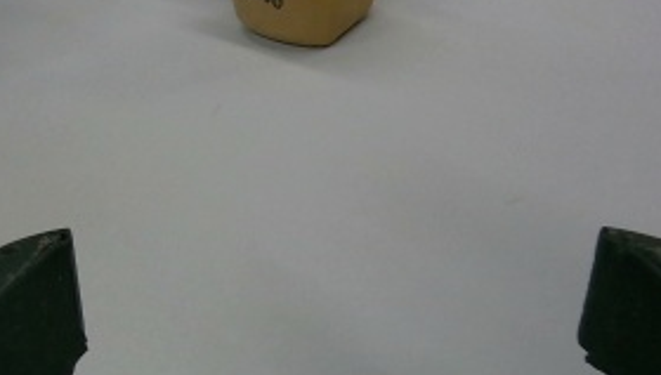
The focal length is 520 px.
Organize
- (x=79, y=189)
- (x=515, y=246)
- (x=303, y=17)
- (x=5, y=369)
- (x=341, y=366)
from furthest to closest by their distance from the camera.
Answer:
(x=303, y=17) → (x=79, y=189) → (x=515, y=246) → (x=341, y=366) → (x=5, y=369)

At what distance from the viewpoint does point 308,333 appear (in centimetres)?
16.5

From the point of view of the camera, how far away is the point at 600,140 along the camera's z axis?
0.220m

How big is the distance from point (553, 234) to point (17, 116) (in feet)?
0.902

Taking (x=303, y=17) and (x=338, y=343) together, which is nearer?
(x=338, y=343)

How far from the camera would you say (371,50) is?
28.8 cm

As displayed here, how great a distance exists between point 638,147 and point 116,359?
0.697 feet

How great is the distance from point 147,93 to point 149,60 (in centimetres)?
3.6

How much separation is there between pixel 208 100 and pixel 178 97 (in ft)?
0.060

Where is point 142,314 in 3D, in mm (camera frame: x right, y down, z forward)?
(-66, 45, 174)

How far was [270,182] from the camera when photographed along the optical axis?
0.219m

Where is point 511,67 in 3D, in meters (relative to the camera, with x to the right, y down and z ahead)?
(0.088, -0.059, 0.264)

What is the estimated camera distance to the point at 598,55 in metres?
0.264

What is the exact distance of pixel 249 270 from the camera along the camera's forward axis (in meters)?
0.185

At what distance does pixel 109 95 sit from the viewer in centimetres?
28.1

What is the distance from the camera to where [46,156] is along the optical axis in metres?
0.245

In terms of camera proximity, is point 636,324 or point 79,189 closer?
point 636,324

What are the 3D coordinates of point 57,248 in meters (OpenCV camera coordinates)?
(-0.043, 0.010, 0.077)

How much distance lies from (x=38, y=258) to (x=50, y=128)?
222 millimetres

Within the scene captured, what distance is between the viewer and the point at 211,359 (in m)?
0.160

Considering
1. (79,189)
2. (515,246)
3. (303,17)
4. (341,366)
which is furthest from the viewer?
(303,17)

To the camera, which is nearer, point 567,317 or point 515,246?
point 567,317

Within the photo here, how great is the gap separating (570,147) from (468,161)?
0.134 feet
